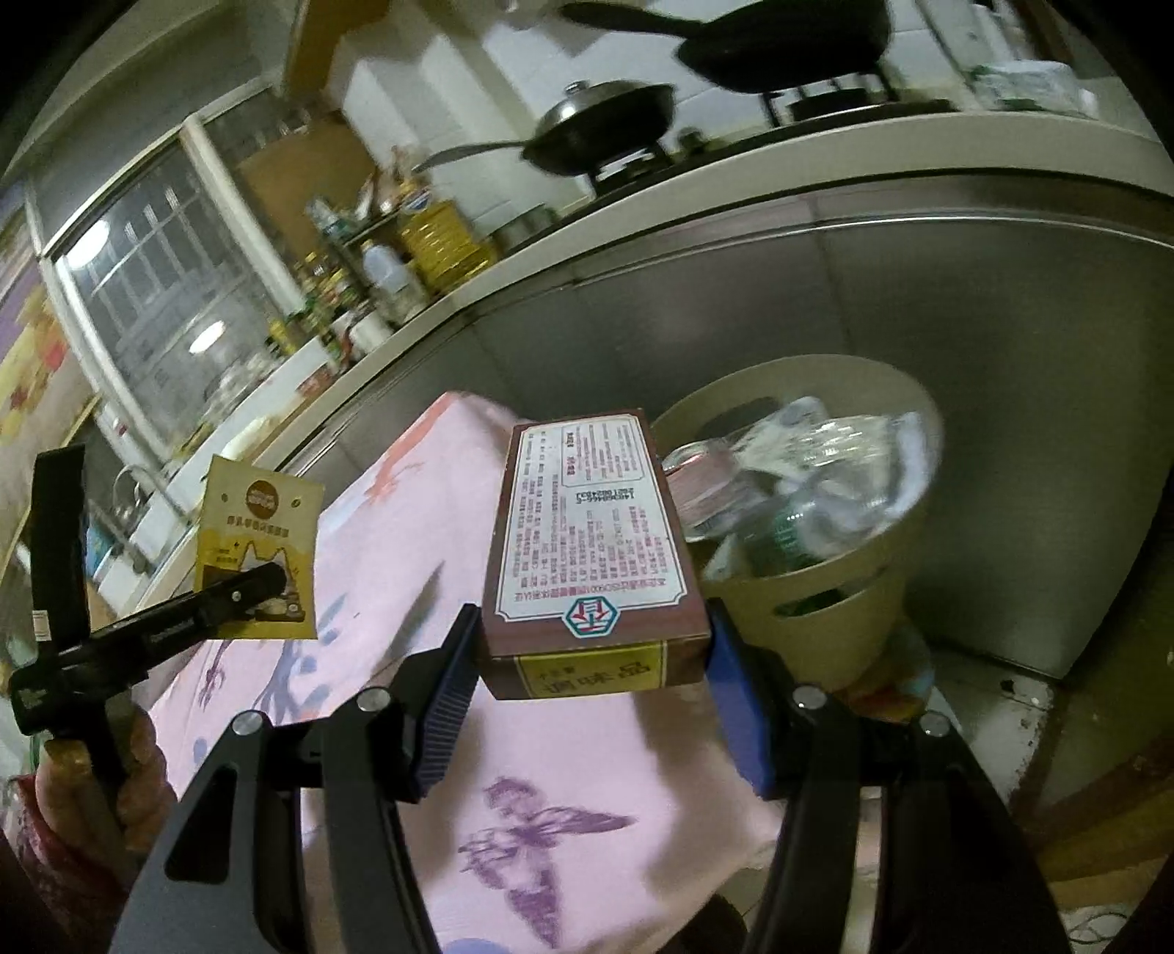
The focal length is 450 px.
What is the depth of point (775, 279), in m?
0.368
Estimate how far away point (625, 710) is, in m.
0.155
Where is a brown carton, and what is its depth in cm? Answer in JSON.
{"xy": [593, 604], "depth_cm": 11.1}
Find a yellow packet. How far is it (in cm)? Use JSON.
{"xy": [258, 514], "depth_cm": 20.7}
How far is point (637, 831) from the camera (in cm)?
12.1
